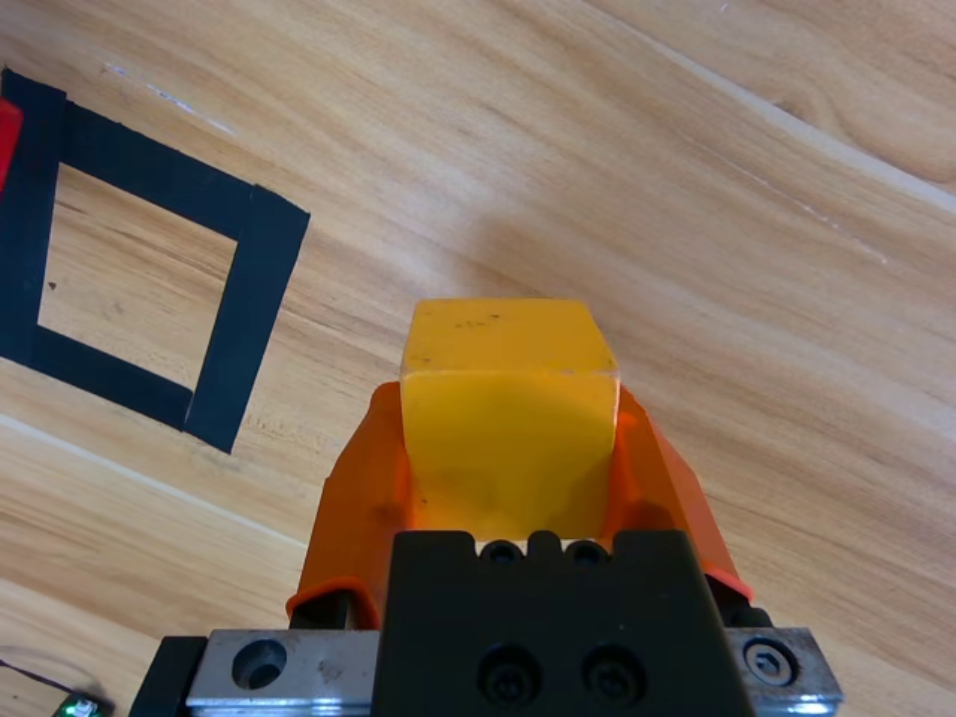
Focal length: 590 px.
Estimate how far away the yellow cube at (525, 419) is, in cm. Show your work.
Physical size ≈ 4.2 cm
Endpoints: (404, 419), (614, 419)
Size in pixels = 614 - 404 = 210 px
Depth = focal length * physical size / size in pixels = 590 * 4.2 / 210 = 11.8 cm
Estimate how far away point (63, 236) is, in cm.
20.0
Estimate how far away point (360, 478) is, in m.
0.107
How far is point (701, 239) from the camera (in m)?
0.180
